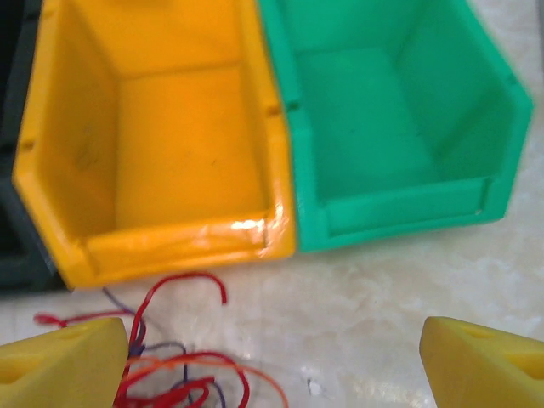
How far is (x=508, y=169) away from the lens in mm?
176

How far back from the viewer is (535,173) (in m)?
0.23

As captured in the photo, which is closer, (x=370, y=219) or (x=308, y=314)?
(x=370, y=219)

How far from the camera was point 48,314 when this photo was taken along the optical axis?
0.20 meters

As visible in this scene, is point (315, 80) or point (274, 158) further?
point (315, 80)

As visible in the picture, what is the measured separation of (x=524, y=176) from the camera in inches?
9.14

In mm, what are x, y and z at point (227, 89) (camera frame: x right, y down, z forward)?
(-35, -91, 258)

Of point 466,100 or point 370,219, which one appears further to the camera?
point 466,100

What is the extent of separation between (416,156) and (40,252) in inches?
9.30

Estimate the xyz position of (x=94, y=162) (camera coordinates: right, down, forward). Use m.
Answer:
(-0.107, -0.027, 0.201)

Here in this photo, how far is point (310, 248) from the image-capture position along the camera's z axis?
17.1 centimetres

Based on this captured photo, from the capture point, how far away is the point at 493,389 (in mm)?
65

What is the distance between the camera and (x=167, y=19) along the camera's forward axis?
0.23 metres

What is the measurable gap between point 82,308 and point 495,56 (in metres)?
0.28

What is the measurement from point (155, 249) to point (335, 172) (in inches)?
5.06

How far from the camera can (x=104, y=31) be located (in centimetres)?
22.8

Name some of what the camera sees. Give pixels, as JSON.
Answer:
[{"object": "cables", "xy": [174, 378]}]

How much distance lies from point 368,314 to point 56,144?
0.19 m
